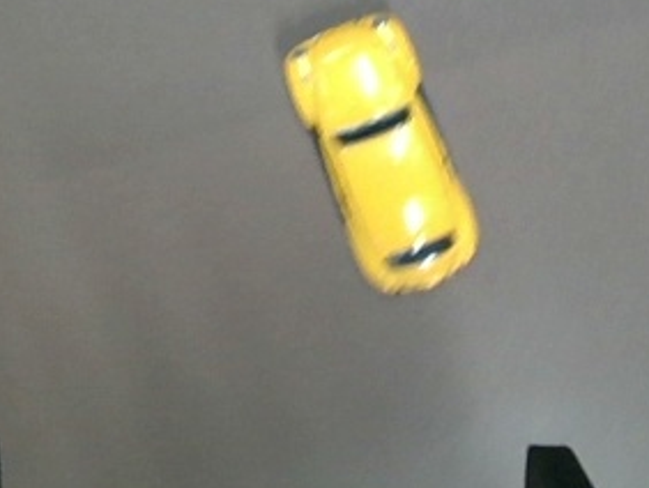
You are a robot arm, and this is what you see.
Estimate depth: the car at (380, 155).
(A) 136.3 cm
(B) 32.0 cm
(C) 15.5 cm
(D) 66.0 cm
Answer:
B
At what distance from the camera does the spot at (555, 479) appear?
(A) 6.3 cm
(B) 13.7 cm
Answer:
B
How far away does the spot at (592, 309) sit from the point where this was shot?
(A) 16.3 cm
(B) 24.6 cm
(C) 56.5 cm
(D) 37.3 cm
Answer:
D
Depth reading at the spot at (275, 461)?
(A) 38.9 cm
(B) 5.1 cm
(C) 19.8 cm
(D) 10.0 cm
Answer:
A
